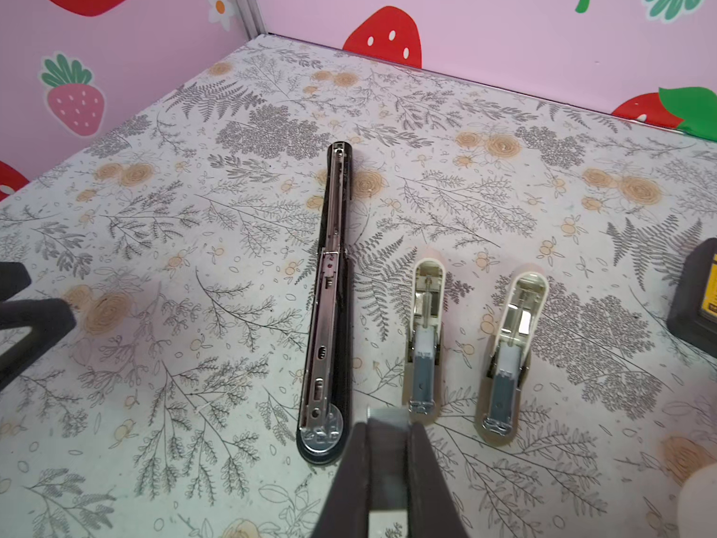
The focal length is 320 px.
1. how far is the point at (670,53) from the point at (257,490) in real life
Straight line: 56.8 cm.
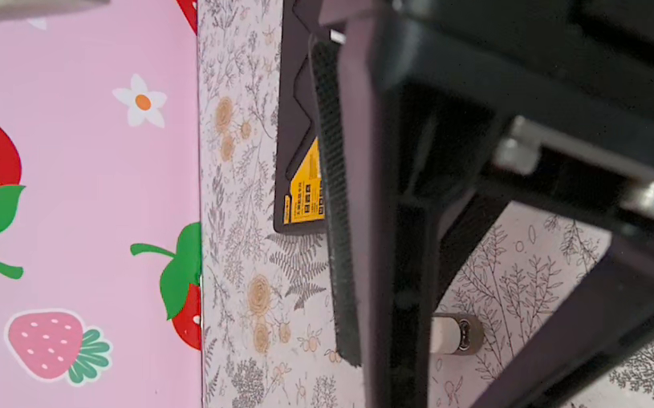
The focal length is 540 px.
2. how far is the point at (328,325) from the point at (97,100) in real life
Straight line: 39.4 cm.
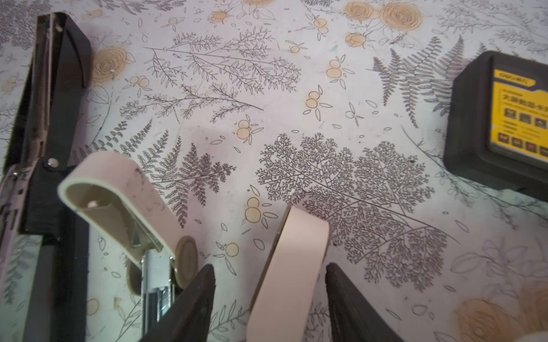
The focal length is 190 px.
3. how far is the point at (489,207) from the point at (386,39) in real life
Straight line: 15.2 cm.
